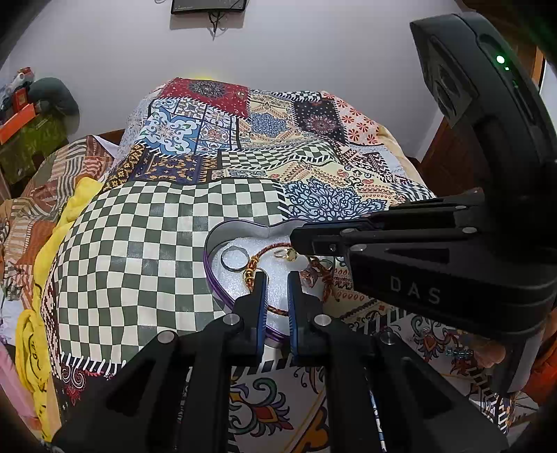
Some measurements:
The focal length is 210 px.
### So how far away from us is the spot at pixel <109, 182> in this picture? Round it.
approximately 20 cm

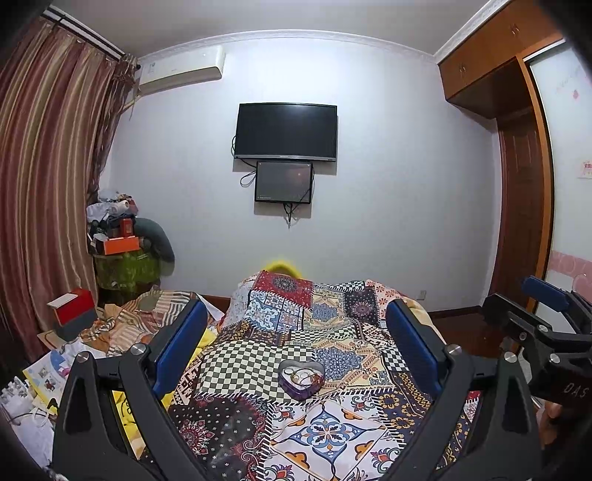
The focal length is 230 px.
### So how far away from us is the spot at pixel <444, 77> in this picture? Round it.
approximately 138 cm

